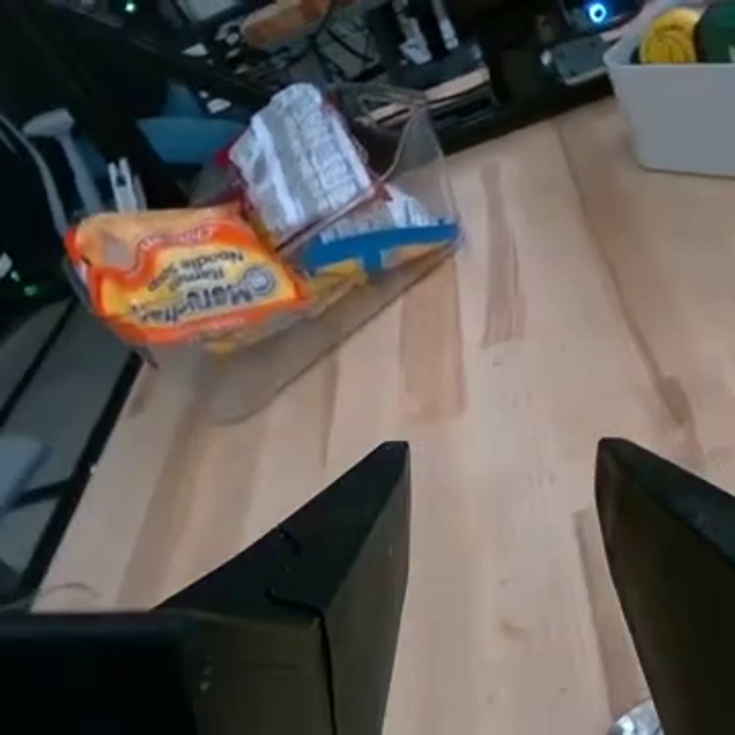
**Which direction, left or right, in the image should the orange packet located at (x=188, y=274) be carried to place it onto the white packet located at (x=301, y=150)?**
Right.

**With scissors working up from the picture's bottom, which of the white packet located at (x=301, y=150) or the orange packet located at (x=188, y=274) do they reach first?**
The orange packet.

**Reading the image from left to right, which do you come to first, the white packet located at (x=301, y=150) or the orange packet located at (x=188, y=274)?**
The orange packet.

